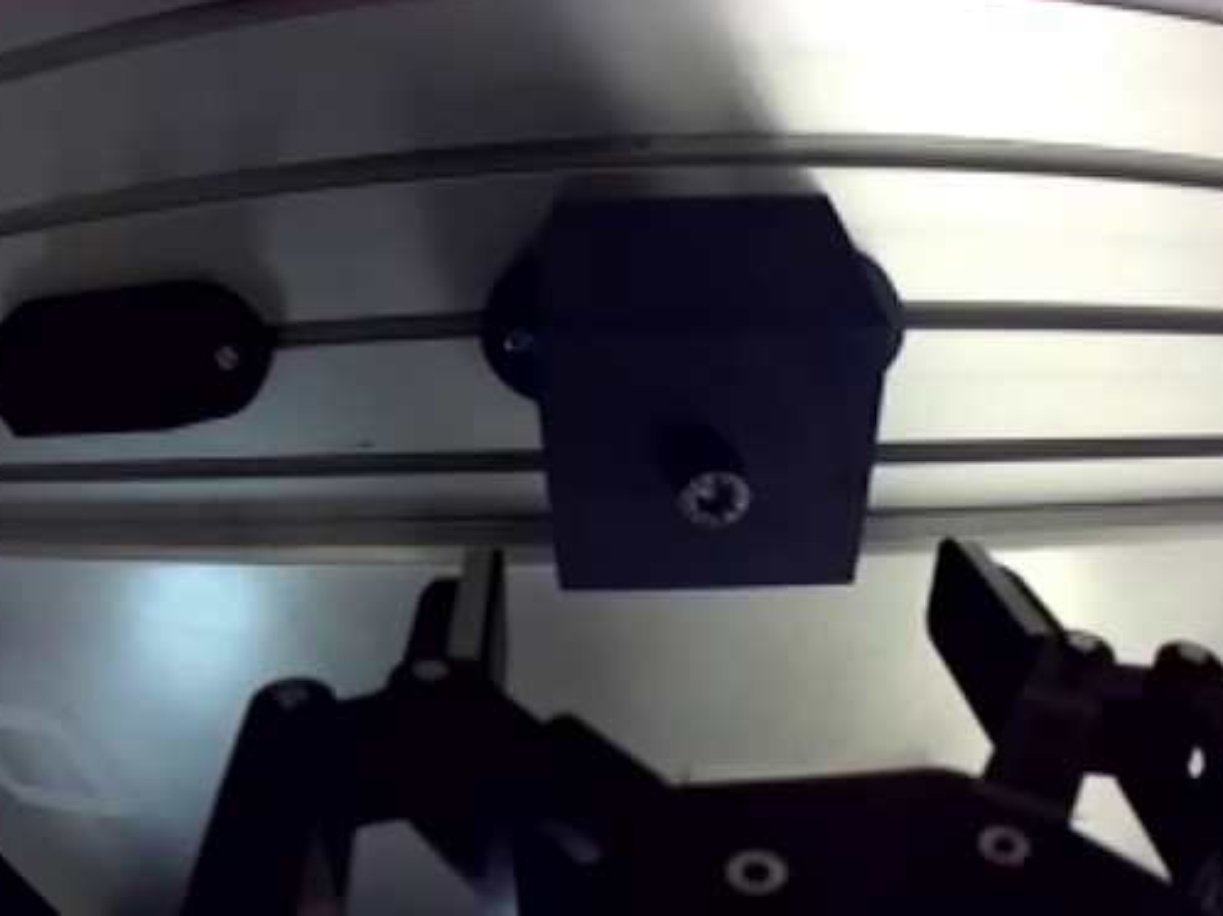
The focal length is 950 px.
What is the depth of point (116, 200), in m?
0.255
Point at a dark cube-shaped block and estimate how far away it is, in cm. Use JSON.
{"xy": [713, 386], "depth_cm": 19.6}
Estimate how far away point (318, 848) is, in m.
0.096
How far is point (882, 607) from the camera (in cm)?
31.7
